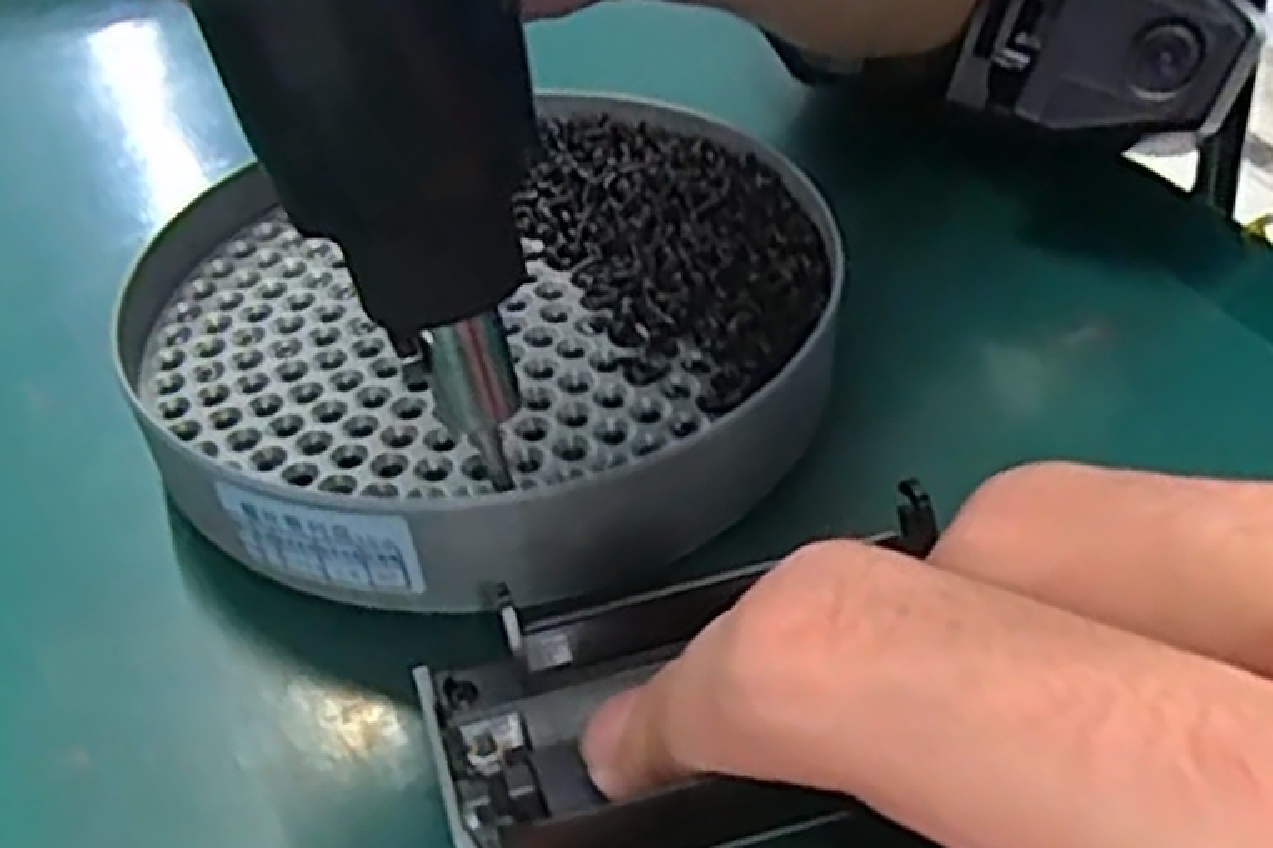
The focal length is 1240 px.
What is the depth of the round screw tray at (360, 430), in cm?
20.8
